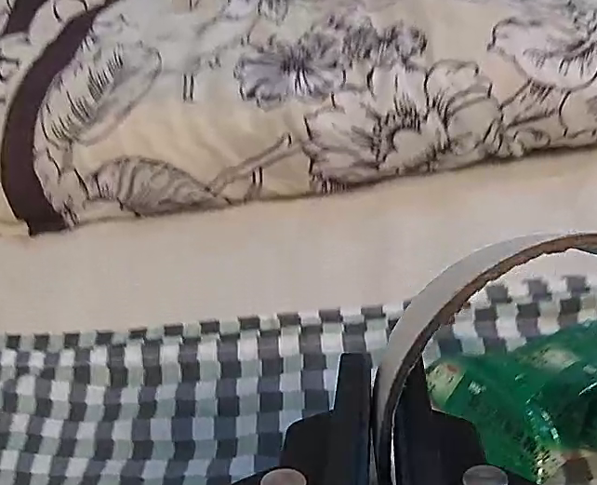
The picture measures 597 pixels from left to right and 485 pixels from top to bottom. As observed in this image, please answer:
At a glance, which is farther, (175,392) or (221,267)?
(221,267)

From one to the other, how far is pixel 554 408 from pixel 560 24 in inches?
9.56

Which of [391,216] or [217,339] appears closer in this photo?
[217,339]

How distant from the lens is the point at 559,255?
266mm

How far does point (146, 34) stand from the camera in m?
0.405

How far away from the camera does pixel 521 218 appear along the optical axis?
295mm

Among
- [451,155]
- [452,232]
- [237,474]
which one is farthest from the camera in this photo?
[451,155]

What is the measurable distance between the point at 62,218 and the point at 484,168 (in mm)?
276

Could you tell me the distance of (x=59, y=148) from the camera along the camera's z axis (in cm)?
34.8

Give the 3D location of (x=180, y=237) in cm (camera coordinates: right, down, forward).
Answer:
(-7.0, -0.2, 33.5)

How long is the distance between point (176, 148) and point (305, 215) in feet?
0.282

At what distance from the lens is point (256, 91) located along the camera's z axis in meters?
0.328

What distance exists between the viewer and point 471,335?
0.765 feet

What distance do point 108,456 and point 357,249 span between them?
0.533 feet

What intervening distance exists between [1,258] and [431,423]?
349mm

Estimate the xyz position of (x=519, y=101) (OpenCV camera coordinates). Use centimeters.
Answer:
(12.3, -8.0, 29.9)

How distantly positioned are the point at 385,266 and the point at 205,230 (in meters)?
0.113

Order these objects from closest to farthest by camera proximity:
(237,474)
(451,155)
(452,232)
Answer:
(237,474)
(452,232)
(451,155)

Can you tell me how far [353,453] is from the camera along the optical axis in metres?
0.082

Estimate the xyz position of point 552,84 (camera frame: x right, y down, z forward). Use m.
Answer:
(0.143, -0.090, 0.294)

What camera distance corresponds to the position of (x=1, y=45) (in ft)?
1.402

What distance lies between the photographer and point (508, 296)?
243 millimetres

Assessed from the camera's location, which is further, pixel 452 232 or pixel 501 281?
pixel 452 232
